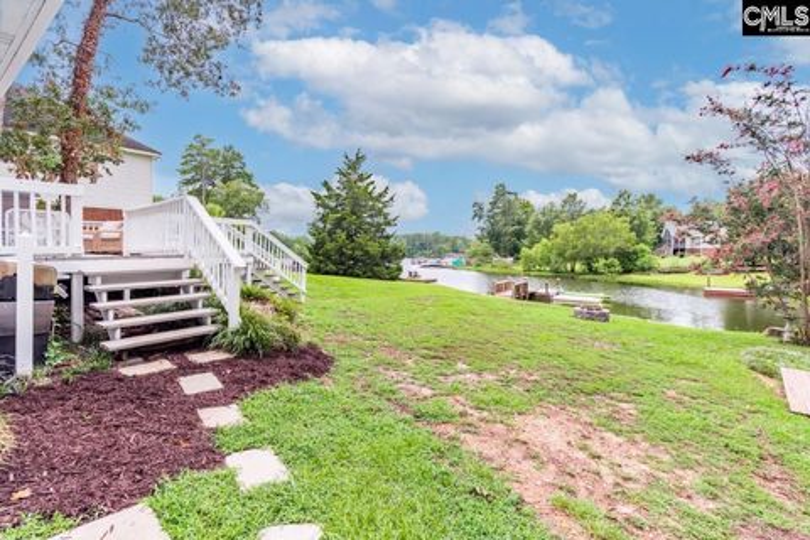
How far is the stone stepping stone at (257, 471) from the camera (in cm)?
256.2
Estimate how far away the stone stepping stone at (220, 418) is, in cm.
323.6
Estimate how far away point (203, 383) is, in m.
3.811
